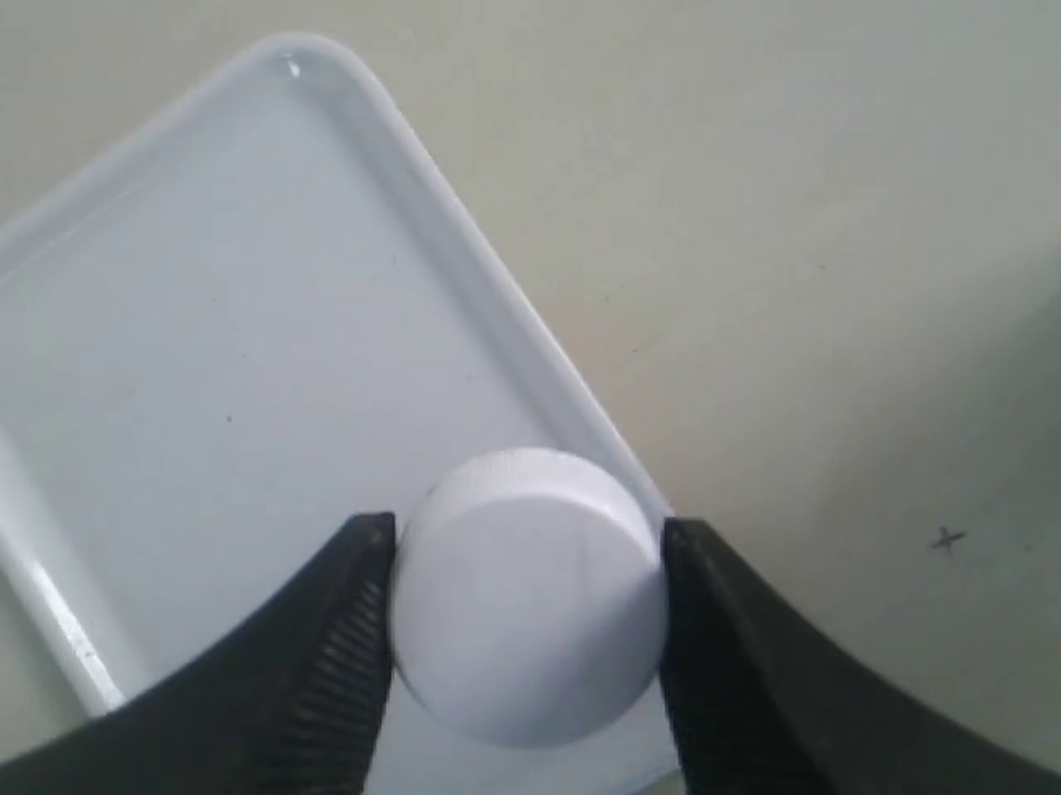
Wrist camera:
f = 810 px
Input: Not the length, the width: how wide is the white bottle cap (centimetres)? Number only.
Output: 3.6
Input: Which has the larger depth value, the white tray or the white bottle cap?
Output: white tray
